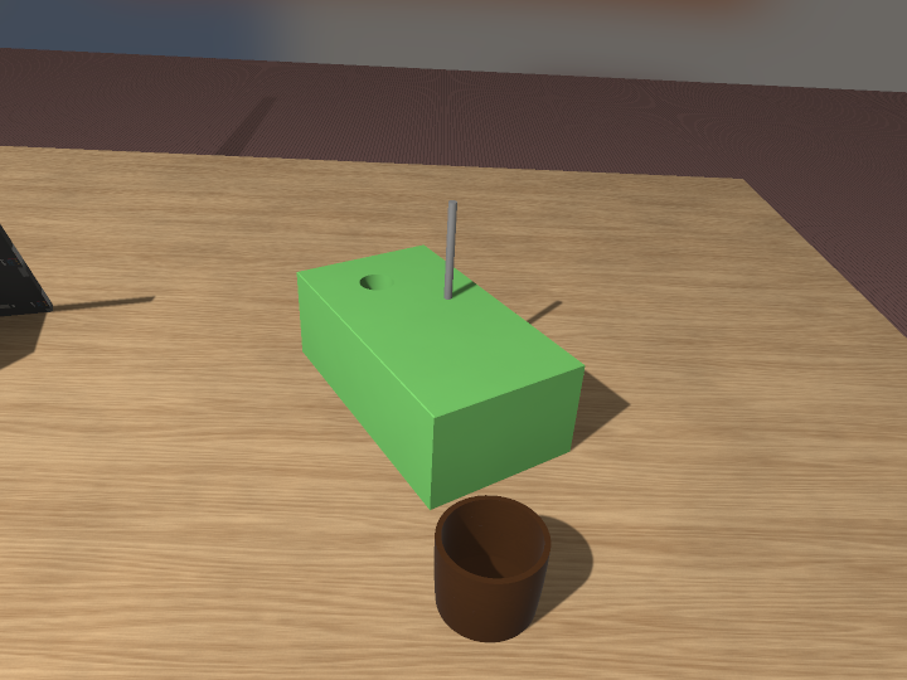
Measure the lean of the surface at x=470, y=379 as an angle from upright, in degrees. 90
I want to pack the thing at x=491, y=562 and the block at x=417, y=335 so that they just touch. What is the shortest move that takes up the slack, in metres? 0.032
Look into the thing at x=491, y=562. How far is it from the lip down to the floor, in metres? 0.032
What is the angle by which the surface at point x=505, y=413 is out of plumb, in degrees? 0
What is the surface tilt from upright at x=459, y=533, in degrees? 2
